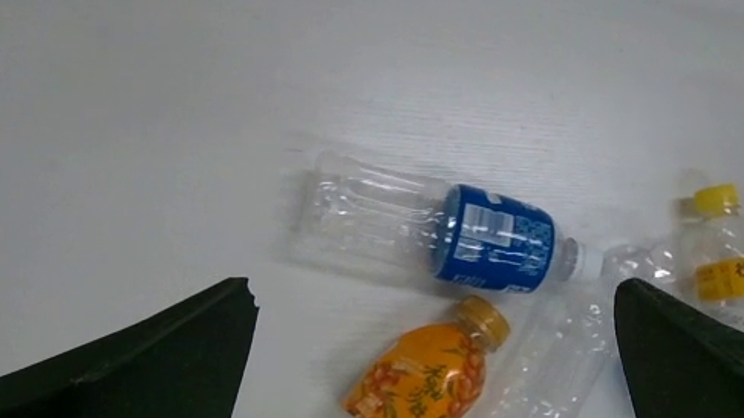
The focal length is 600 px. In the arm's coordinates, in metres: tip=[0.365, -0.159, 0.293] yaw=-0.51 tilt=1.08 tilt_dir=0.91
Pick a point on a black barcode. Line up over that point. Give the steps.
Black barcode: at (490, 227)
Spot straight below the gripper: (340, 313)
Gap right in the image ≈ 0.088 m
Gap up in the image ≈ 0.053 m
Image right, in the arm's axes = (cos(yaw), sin(yaw)) = (cos(-0.51), sin(-0.51)) = (0.873, -0.488)
Image up, in the arm's axes = (-sin(yaw), cos(yaw)) = (0.488, 0.873)
Move = gap right * image right + gap up * image up = 0.088 * (0.873, -0.488) + 0.053 * (0.488, 0.873) = (0.103, 0.003) m
Target = tip + move = (0.365, -0.159) + (0.103, 0.003) = (0.468, -0.156) m
Distance to move = sqrt(0.103^2 + 0.003^2) = 0.103 m
Lined up before moving (within 0.02 m)? 0.103 >= 0.02, so no
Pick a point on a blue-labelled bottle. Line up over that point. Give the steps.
Blue-labelled bottle: at (357, 227)
Spot straight below the gripper: (340, 313)
Gap right in the image ≈ 0.010 m
Gap up in the image ≈ 0.060 m
Image right, in the arm's axes = (cos(yaw), sin(yaw)) = (cos(-0.51), sin(-0.51)) = (0.873, -0.488)
Image up, in the arm's axes = (-sin(yaw), cos(yaw)) = (0.488, 0.873)
Move = gap right * image right + gap up * image up = 0.010 * (0.873, -0.488) + 0.060 * (0.488, 0.873) = (0.038, 0.047) m
Target = tip + move = (0.365, -0.159) + (0.038, 0.047) = (0.403, -0.112) m
Distance to move = sqrt(0.038^2 + 0.047^2) = 0.060 m
Lined up before moving (within 0.02 m)? 0.060 >= 0.02, so no
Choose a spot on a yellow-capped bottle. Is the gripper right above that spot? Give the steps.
Yellow-capped bottle: at (732, 265)
Spot straight below the gripper: (340, 313)
Gap right in the image ≈ 0.286 m
Gap up in the image ≈ 0.034 m
Image right, in the arm's axes = (cos(yaw), sin(yaw)) = (cos(-0.51), sin(-0.51)) = (0.873, -0.488)
Image up, in the arm's axes = (-sin(yaw), cos(yaw)) = (0.488, 0.873)
Move = gap right * image right + gap up * image up = 0.286 * (0.873, -0.488) + 0.034 * (0.488, 0.873) = (0.266, -0.110) m
Target = tip + move = (0.365, -0.159) + (0.266, -0.110) = (0.631, -0.269) m
Distance to move = sqrt(0.266^2 + (-0.110)^2) = 0.288 m
Lined up (within 0.02 m)? 0.288 >= 0.02, so no
